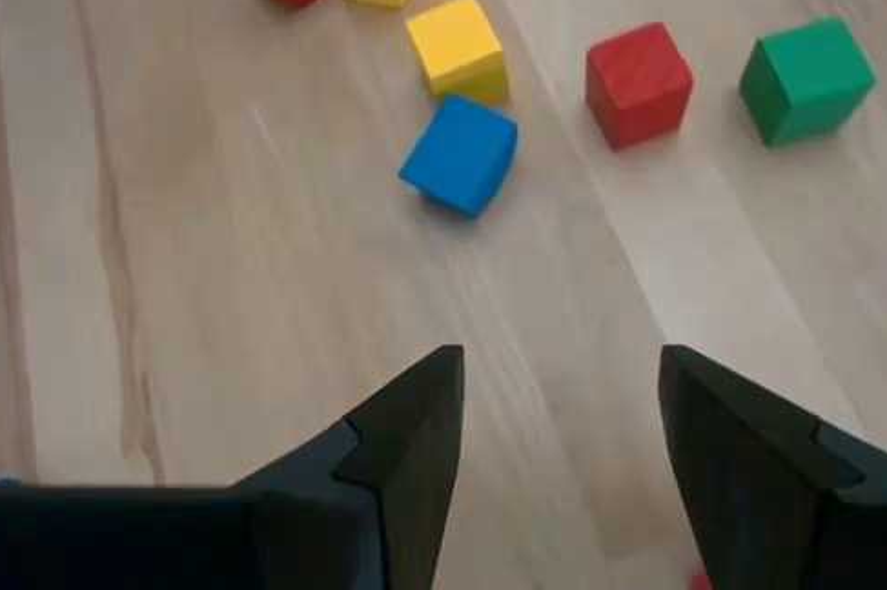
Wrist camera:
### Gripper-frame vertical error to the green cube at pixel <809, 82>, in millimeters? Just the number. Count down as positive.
-44

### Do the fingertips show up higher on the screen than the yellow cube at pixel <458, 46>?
No

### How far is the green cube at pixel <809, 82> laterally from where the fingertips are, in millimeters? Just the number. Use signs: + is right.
93

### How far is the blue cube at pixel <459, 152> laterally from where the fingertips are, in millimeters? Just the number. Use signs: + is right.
-27

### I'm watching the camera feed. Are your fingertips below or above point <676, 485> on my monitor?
Above

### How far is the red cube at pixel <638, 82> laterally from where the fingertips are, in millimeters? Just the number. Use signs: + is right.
36

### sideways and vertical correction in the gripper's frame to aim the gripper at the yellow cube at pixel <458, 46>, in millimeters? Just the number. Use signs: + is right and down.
[-28, -55]

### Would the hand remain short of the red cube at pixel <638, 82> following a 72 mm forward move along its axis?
Yes

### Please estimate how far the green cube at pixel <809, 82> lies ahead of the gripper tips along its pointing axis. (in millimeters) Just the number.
112

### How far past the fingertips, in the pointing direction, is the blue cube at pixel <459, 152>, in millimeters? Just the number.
121

